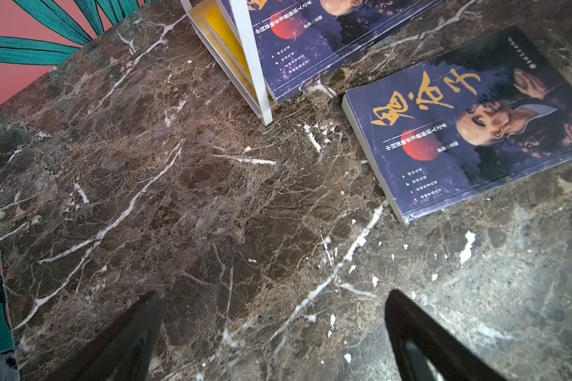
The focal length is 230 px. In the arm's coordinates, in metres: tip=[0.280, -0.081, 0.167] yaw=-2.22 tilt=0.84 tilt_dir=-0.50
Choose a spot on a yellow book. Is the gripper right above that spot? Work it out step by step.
Yellow book: at (217, 23)
Spot straight below the gripper: (296, 279)
Offset right in the picture ~ -0.082 m
Offset up in the picture ~ 0.284 m
Picture right, in the arm's axes = (cos(yaw), sin(yaw)) = (cos(-2.22), sin(-2.22)) = (-0.605, -0.797)
Picture up, in the arm's axes = (-sin(yaw), cos(yaw)) = (0.797, -0.605)
Move = offset right * picture right + offset up * picture up = -0.082 * (-0.605, -0.797) + 0.284 * (0.797, -0.605) = (0.276, -0.106) m
Goal = tip + move = (0.280, -0.081) + (0.276, -0.106) = (0.556, -0.187) m
Length of the move = sqrt(0.276**2 + (-0.106)**2) = 0.296 m
Lined up (within 0.02 m)? 0.296 >= 0.02, so no
